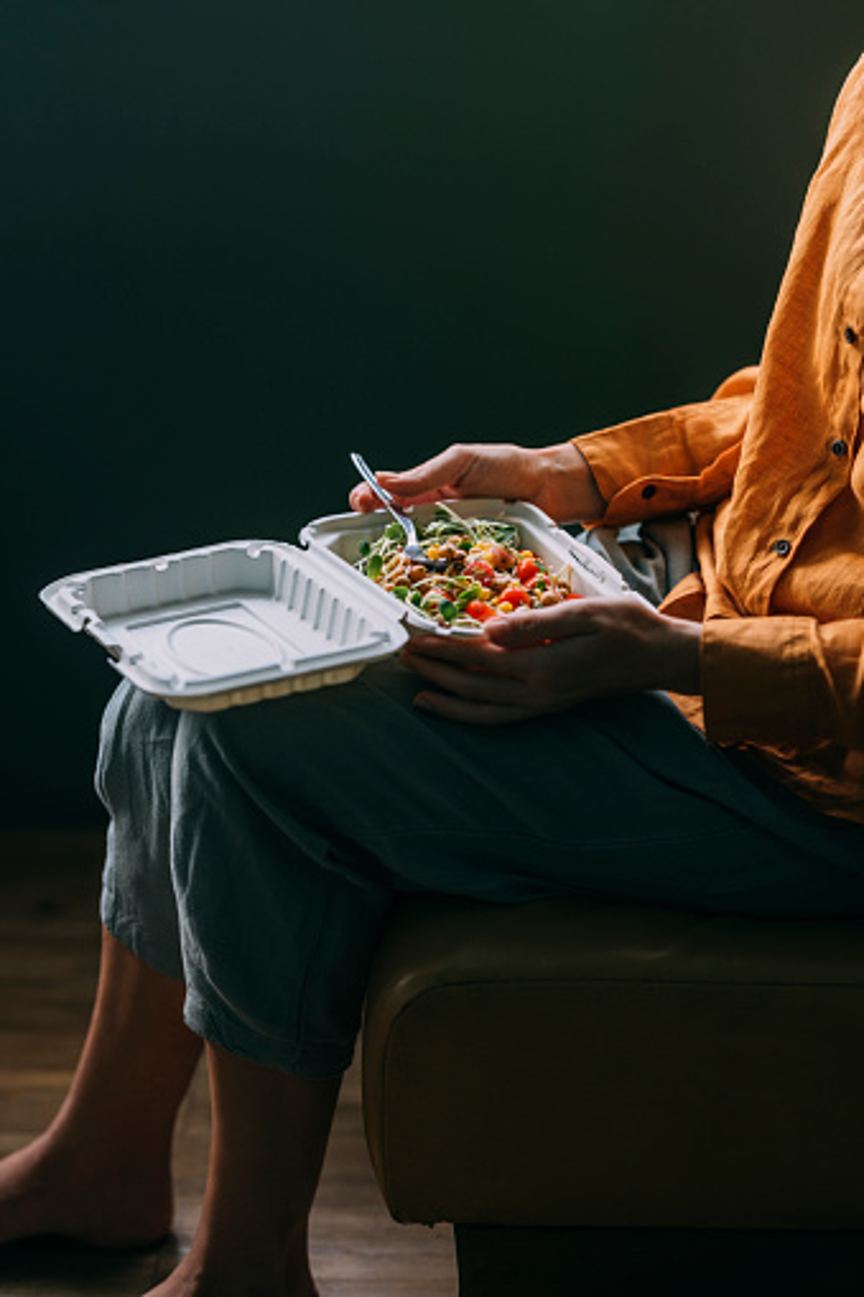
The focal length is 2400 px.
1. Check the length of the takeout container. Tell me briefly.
The physical length of the takeout container comes to roughly 1.3 ft.
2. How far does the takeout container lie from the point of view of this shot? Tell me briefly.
The depth of the takeout container is 6.3 ft.
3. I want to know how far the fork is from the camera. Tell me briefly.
The camera is separated from the fork by 6.5 ft.
